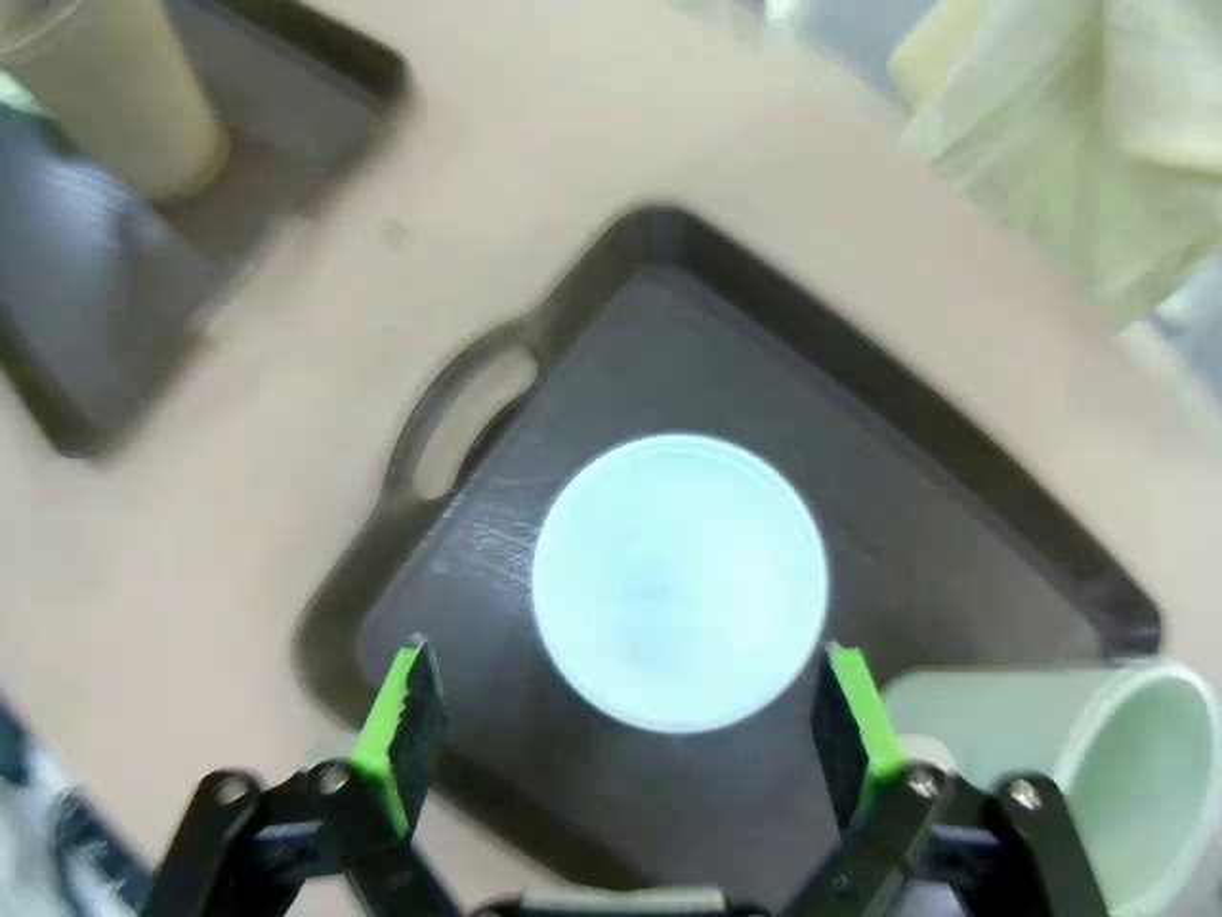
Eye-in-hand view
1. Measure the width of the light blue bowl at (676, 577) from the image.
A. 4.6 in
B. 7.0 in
A
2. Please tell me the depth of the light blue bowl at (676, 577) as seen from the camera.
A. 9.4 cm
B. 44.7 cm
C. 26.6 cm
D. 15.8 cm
C
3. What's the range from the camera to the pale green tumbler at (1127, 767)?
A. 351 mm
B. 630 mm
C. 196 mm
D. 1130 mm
C
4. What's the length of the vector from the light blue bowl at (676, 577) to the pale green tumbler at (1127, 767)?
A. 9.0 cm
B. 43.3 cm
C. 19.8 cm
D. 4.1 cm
C
